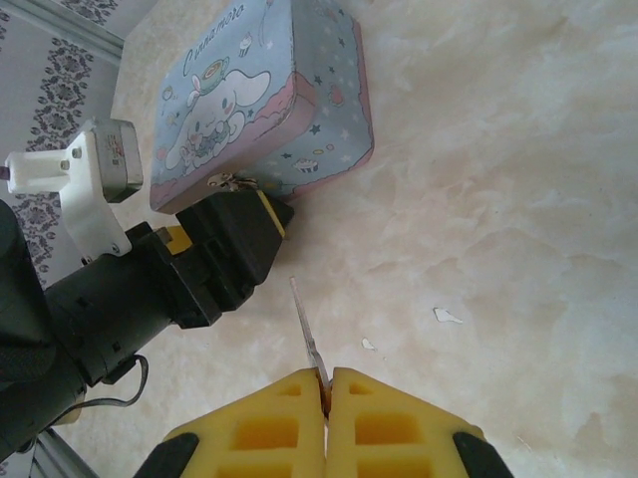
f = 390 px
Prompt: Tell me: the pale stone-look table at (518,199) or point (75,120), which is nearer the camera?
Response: The pale stone-look table at (518,199) sits closer.

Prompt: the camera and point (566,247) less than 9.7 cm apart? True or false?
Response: false

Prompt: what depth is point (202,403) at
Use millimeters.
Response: About 342 mm.

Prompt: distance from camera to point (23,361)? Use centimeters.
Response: Around 15.1 cm.

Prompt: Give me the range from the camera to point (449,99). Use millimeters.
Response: I'd estimate 227 mm.

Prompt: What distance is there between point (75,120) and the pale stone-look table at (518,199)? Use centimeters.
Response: Straight line: 81.4 cm.

